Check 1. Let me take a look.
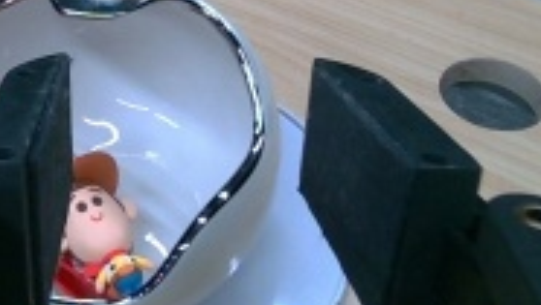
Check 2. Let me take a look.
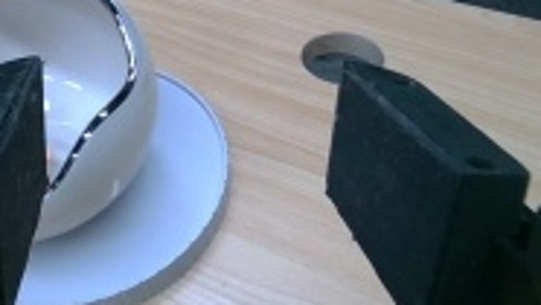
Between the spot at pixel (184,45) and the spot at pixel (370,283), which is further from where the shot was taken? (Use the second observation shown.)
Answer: spot at pixel (184,45)
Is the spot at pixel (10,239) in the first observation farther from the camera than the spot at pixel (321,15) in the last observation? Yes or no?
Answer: No
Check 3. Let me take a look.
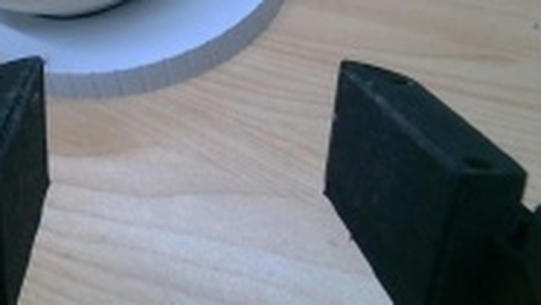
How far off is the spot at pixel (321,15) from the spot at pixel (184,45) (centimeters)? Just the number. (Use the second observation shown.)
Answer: 9.4
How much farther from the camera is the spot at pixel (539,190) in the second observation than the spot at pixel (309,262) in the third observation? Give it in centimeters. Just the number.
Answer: 12.7
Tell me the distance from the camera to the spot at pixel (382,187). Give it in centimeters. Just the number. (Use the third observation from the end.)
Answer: 8.4
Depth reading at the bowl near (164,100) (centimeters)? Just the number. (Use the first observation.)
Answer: 26.4
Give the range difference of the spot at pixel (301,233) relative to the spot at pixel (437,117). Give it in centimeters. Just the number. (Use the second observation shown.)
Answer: 23.0
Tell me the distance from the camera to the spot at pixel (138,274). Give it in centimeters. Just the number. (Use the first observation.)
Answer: 21.9
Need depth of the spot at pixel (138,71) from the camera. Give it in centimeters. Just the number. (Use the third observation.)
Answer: 25.2
